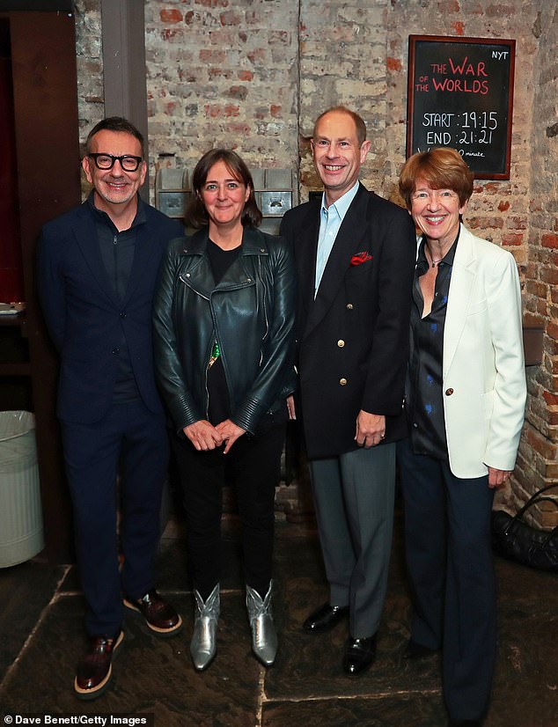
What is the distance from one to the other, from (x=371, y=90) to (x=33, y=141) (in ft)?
5.33

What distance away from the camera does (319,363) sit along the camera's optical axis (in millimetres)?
2586

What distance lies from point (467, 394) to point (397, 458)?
1.46 feet

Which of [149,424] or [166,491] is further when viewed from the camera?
[166,491]

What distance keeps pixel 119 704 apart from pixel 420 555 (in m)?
1.14

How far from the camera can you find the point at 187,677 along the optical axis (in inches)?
106

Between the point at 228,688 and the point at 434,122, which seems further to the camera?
the point at 434,122

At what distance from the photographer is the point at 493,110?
394cm

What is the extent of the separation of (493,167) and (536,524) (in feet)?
6.09

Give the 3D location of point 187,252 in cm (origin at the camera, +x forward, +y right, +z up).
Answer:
(254, -31, 37)

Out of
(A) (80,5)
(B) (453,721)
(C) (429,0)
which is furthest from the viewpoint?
(C) (429,0)

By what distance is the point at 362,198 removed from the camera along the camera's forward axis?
101 inches

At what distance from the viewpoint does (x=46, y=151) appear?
124 inches

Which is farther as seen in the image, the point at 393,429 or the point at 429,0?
the point at 429,0

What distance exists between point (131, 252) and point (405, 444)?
1.16 m

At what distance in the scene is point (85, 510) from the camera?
265 cm

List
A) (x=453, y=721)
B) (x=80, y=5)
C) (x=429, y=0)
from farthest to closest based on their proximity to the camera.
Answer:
1. (x=429, y=0)
2. (x=80, y=5)
3. (x=453, y=721)

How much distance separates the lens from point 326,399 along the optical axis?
8.52ft

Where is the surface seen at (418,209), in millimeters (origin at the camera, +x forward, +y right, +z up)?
(2365, 437, 481)

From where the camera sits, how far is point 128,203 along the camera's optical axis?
2613 millimetres

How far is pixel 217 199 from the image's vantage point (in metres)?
2.48

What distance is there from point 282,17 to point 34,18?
1255mm

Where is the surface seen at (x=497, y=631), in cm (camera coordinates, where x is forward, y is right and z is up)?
(299, 86, -106)
